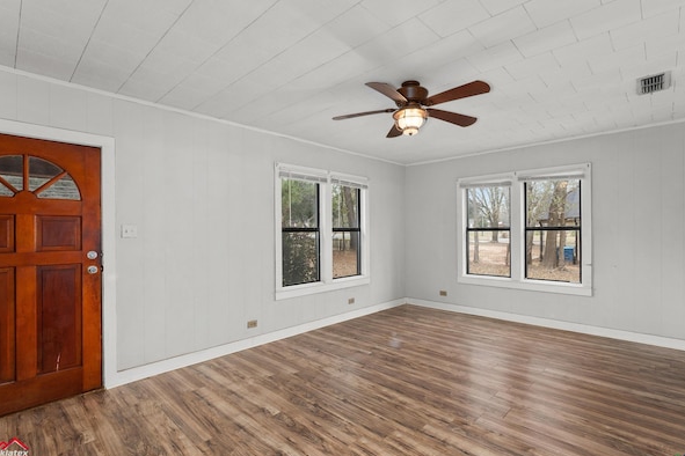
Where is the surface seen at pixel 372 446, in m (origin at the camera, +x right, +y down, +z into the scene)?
(0.19, 1.38, 2.26)

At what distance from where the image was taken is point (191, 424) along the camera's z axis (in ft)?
8.31

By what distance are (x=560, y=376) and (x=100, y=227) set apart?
14.3 feet

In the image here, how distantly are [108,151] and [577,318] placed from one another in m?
5.76

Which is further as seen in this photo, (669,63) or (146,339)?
(146,339)

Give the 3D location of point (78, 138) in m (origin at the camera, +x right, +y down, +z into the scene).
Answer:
(-2.22, -0.75, 2.99)

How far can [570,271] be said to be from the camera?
4.91 meters

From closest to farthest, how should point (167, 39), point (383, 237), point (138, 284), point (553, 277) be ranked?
point (167, 39), point (138, 284), point (553, 277), point (383, 237)

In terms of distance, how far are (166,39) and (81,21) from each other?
17.5 inches

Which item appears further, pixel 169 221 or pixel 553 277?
pixel 553 277

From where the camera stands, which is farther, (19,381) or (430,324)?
(430,324)

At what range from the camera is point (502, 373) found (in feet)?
11.1

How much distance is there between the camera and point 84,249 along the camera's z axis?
3029 mm

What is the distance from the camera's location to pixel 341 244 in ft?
18.0

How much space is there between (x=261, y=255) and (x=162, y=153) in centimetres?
155

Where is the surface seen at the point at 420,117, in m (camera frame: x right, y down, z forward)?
(0.61, -0.87, 2.82)

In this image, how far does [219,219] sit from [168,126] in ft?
3.48

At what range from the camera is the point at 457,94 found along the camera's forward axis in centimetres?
255

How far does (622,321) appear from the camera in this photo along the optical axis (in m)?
4.44

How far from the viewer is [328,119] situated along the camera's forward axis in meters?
3.93

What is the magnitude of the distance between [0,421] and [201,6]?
10.4ft

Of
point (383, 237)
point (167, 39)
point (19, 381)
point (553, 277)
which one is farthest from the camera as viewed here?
point (383, 237)

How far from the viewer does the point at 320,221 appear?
5104mm
